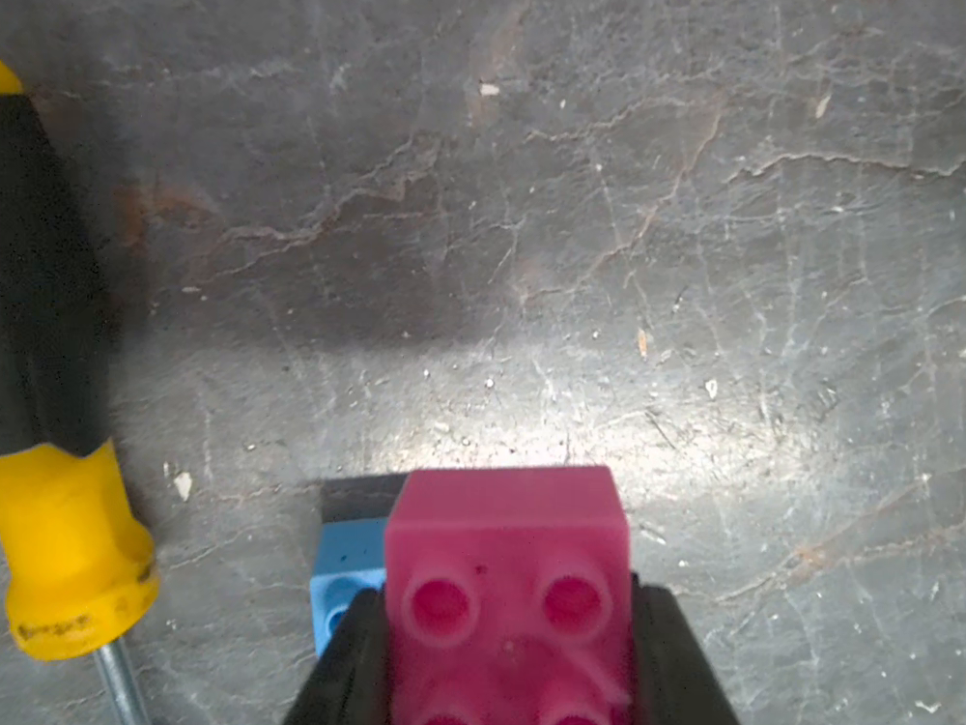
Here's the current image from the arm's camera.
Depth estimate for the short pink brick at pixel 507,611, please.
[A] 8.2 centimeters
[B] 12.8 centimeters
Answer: [A]
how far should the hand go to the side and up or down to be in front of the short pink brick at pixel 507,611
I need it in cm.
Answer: Right: 0.0 centimeters, then up: 1.5 centimeters
